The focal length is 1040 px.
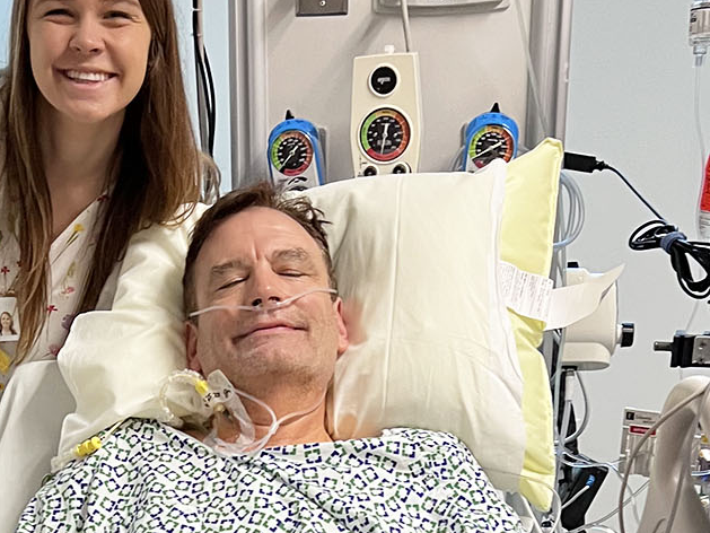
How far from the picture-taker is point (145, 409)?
1.53m

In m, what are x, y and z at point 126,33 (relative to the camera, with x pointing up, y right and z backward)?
(0.36, -0.35, -1.58)

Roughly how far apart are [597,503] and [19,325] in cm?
186

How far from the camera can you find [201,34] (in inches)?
79.9

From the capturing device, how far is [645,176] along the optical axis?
8.96ft

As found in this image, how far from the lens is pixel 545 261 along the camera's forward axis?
183 cm

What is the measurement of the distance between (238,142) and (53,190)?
478 millimetres

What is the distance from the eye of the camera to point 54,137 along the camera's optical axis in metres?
1.70

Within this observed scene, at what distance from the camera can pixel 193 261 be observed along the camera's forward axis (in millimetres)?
1698

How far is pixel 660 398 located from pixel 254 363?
1.63 meters

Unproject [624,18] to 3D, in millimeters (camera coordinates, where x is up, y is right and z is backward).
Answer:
(593, 639, -2643)

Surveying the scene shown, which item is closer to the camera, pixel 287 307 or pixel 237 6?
pixel 287 307

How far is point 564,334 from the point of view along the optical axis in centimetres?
194

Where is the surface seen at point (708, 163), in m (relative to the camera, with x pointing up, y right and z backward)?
(0.17, 0.59, -1.86)

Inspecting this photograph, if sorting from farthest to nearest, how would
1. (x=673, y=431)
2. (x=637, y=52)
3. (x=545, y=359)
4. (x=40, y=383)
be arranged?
1. (x=637, y=52)
2. (x=545, y=359)
3. (x=40, y=383)
4. (x=673, y=431)

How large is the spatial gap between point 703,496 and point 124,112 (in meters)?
1.08

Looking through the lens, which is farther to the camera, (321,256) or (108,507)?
(321,256)

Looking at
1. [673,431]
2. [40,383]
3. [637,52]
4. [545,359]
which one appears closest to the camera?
[673,431]

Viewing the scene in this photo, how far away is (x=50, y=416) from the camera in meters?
1.60

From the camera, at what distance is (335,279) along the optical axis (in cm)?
179

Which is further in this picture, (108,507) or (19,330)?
(19,330)

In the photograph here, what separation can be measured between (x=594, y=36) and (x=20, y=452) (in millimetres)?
1755

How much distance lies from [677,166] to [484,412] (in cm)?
135
